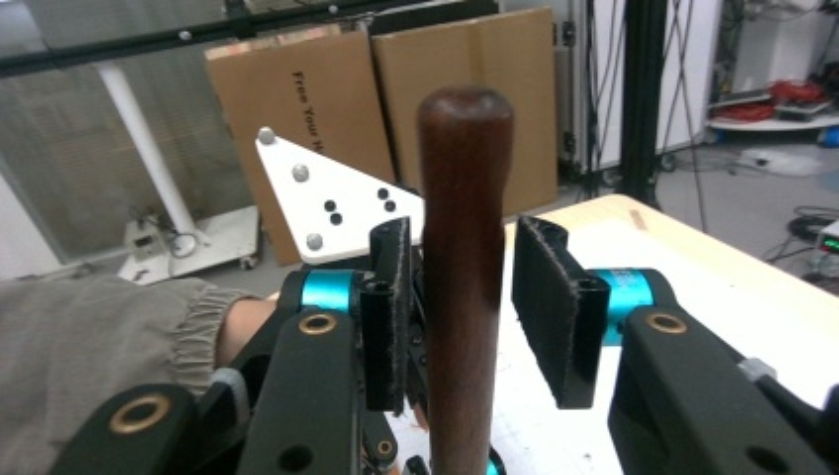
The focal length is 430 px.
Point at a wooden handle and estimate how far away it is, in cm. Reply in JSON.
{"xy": [462, 198], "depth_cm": 8.5}
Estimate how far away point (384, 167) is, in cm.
198.6
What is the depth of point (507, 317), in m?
0.472
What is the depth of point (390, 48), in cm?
169.9
